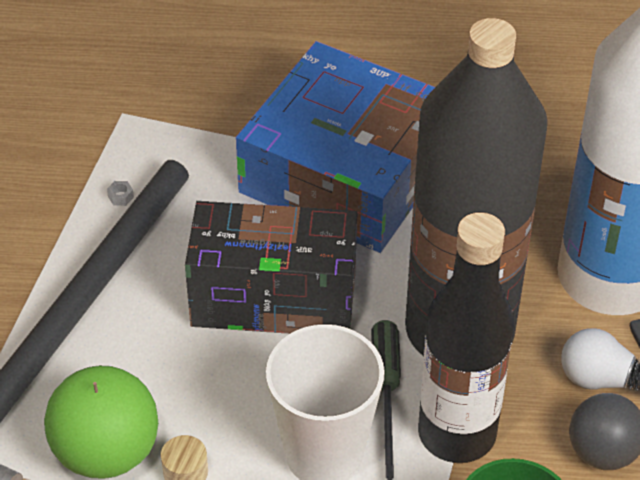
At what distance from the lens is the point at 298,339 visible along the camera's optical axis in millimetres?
1180

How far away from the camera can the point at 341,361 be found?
1200mm

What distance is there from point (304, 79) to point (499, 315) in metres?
0.361

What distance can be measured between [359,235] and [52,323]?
0.856 feet

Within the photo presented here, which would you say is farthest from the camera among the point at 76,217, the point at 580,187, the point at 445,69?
the point at 445,69

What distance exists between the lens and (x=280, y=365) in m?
1.179

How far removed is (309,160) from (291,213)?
6.8 centimetres

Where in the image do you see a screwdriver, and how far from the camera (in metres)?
[392, 366], 1.263 metres

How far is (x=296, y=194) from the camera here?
1.364 meters

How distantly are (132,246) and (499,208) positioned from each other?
34.3 centimetres

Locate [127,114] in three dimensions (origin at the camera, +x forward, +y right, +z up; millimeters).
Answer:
(1468, -171, 111)

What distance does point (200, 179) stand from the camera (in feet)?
4.642

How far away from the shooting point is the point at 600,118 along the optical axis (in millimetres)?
1185

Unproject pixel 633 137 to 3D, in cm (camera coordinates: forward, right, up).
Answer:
(117.3, 22.2, 7.3)

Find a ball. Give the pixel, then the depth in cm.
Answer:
(606, 431), 119.0 cm

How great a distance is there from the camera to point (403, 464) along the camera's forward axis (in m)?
1.229

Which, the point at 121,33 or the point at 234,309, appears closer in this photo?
the point at 234,309

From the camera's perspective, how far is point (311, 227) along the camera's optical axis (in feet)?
4.186

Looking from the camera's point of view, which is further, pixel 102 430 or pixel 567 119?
pixel 567 119
